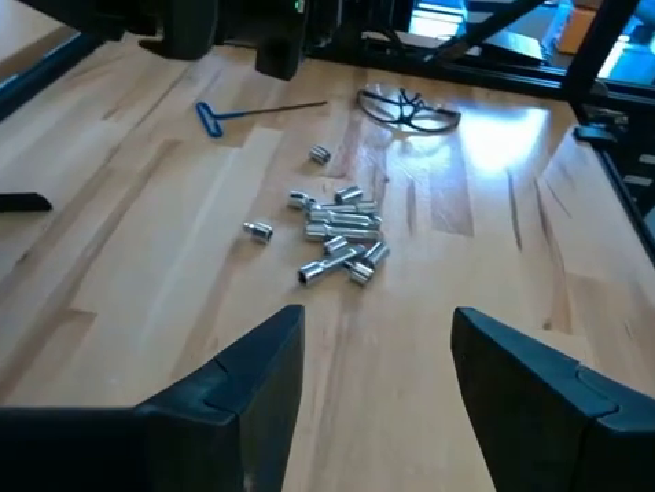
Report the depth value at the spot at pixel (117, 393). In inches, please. Maybe 11.7 in.
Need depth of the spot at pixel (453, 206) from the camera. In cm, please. Its depth is about 48.3 cm.
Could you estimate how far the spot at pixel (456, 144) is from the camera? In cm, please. Looks like 57.5 cm.
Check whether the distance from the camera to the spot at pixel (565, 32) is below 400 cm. yes
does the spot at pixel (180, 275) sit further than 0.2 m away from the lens yes
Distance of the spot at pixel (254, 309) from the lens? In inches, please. Looks like 14.1 in.
